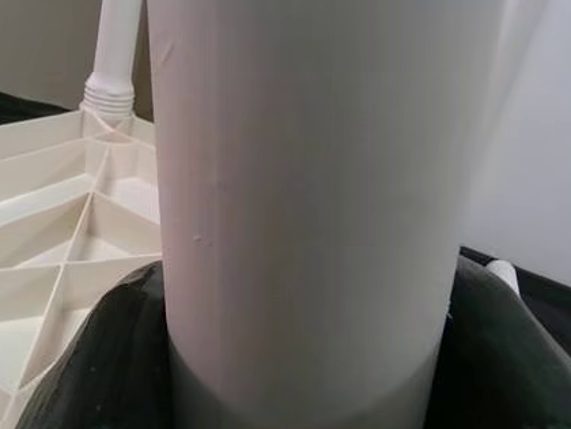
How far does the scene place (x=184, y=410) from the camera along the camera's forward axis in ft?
0.223

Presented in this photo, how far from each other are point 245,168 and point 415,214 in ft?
0.058

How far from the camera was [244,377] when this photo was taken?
0.061 metres

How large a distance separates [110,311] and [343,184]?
0.033 meters

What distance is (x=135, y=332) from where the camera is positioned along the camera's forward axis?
0.064 m

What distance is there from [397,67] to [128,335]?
0.041 m

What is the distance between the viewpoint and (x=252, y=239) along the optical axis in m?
0.056

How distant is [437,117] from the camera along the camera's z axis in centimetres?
5.6

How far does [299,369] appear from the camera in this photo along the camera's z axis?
0.059 m

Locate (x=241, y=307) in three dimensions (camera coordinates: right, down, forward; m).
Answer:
(-0.005, 0.010, 0.058)

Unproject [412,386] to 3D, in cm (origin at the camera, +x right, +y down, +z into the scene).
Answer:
(1.5, 2.0, 6.6)

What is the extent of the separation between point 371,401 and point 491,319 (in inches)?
0.66

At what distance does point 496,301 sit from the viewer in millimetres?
68

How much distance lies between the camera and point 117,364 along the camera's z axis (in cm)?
5.9

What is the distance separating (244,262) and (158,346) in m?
0.017

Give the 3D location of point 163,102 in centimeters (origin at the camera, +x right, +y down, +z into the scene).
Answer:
(-1.3, -1.2, 5.8)

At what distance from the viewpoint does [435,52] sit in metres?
0.054
